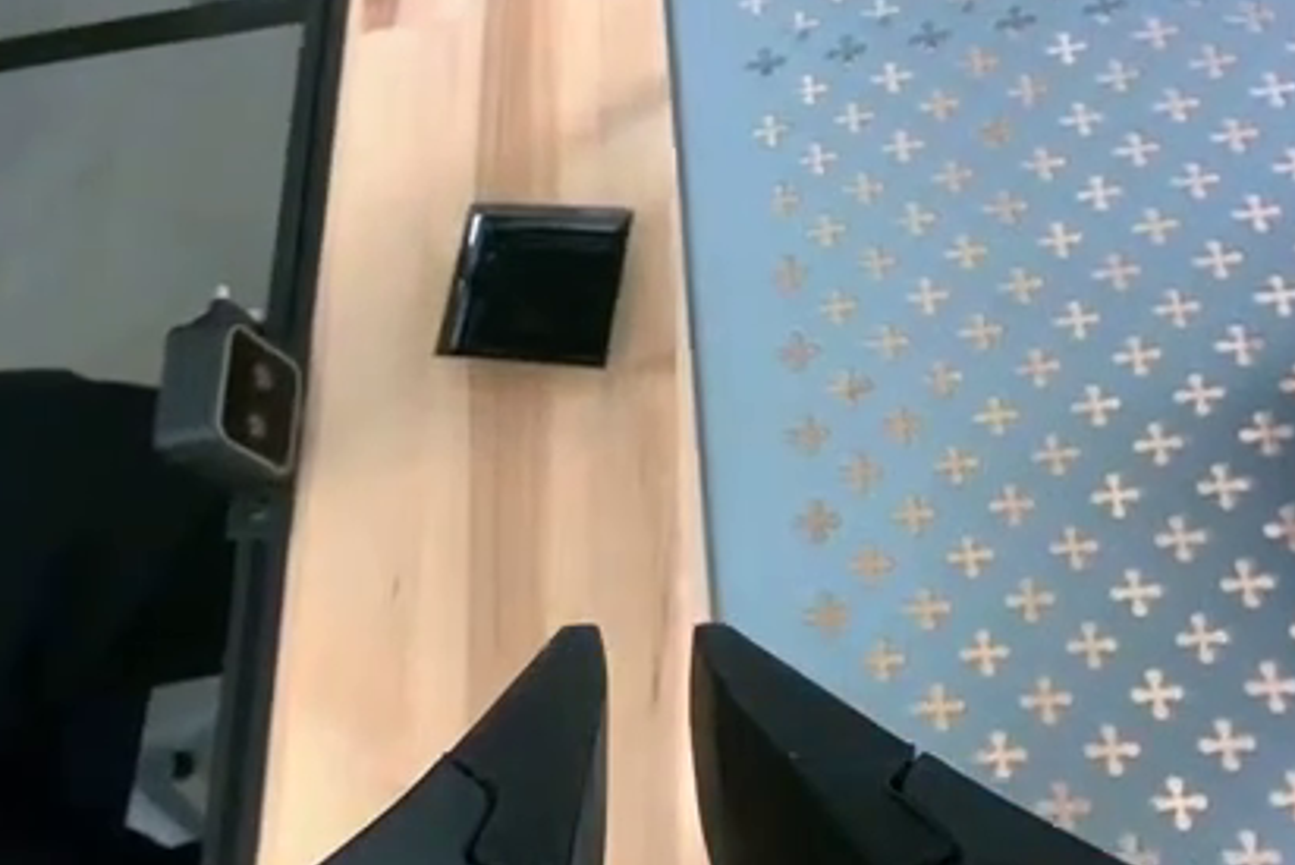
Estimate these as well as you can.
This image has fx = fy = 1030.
Q1. Is the small black square plate at <535, 278> more than 4.4 in wide, edge to edge?
A1. no

